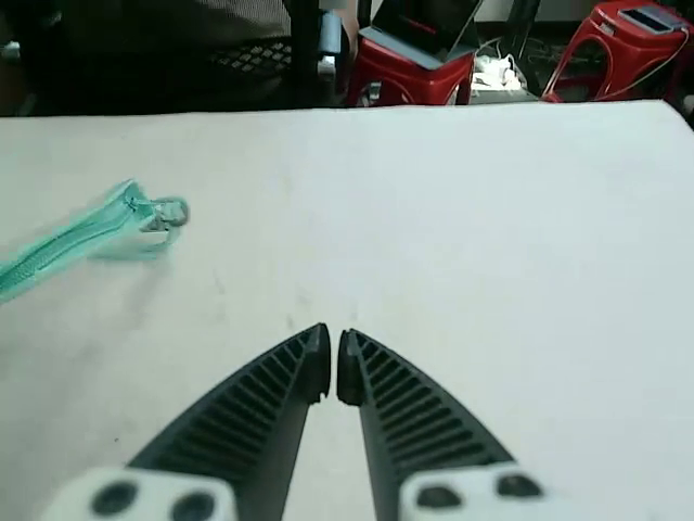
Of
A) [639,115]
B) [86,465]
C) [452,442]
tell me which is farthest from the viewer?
[639,115]

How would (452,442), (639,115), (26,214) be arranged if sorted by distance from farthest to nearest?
(639,115) → (26,214) → (452,442)

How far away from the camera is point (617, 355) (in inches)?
14.45

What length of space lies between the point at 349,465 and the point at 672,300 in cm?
30.3

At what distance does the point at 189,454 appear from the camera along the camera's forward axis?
8.5 centimetres

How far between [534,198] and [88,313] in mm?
400

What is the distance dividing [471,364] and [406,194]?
0.183 m

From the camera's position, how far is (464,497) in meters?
0.076

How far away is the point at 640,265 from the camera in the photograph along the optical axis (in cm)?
43.2

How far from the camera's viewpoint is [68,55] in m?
0.766

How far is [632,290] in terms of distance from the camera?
0.412 metres

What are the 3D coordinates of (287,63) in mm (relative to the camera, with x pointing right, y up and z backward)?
(-123, 341, -847)

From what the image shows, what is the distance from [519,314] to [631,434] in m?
0.109

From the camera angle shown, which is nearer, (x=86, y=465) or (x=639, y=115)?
(x=86, y=465)

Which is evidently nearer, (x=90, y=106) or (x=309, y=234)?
(x=309, y=234)

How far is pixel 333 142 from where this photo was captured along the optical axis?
0.511m

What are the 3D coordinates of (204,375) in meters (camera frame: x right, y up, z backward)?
(-0.104, -0.076, -0.329)

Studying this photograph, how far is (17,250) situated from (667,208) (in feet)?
1.918

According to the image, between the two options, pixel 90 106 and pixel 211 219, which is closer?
pixel 211 219

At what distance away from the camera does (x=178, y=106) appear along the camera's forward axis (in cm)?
84.5

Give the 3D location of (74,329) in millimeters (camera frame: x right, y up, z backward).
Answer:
(-198, -48, -342)

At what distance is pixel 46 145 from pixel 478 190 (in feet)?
1.374

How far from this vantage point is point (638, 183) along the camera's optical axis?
1.675ft
